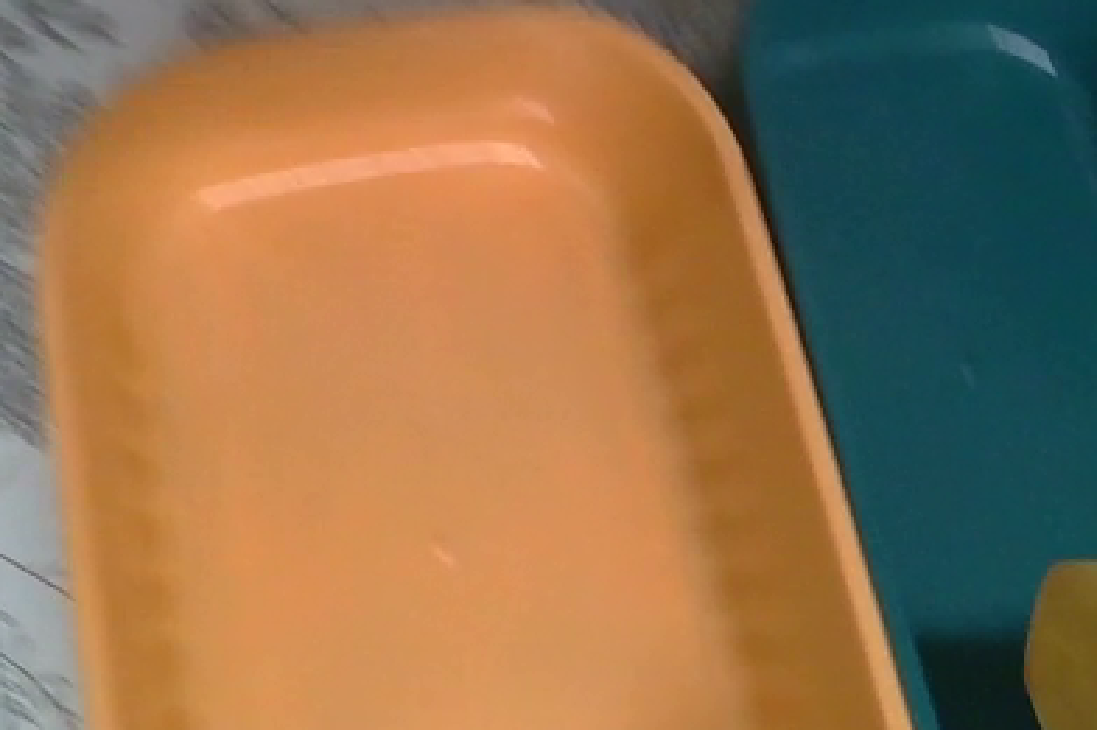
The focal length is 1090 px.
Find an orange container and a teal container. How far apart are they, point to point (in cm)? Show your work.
Orange container: pixel (468, 566), depth: about 28.5 cm
Teal container: pixel (1064, 219), depth: about 34.7 cm
Offset in the image plane: about 21.1 cm
Depth offset = 34.7 - 28.5 = 6.2 cm
Total distance = sqrt(offset in the image plane^2 + depth offset^2) = sqrt(21.1^2 + 6.2^2) = 22.0 cm
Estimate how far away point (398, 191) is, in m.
0.311
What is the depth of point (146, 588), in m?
0.255
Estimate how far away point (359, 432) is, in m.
0.291
